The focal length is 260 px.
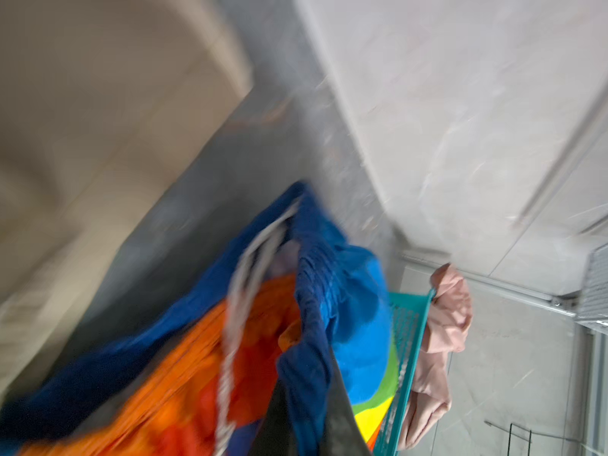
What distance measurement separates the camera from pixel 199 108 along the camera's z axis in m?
0.107

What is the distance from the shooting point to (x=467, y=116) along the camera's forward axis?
0.251 m

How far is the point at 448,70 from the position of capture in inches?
8.49

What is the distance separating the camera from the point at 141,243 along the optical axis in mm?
129

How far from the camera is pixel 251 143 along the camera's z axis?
0.576 ft

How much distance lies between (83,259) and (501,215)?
1.645 ft

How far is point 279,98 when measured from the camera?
0.189 meters

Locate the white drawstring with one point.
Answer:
(237, 300)

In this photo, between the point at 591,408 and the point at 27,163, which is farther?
the point at 591,408

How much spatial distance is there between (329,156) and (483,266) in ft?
2.053

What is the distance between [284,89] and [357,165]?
16.6 cm

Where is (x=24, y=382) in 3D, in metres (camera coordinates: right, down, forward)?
(-0.109, 0.056, 0.103)

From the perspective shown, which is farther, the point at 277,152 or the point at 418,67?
the point at 418,67

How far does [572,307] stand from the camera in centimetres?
64.1

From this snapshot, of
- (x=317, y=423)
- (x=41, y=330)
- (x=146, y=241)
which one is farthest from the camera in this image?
(x=146, y=241)

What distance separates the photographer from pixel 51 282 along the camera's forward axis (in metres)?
0.093

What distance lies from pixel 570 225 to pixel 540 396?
0.549 meters

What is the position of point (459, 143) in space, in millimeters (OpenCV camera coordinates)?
(180, -92, 290)
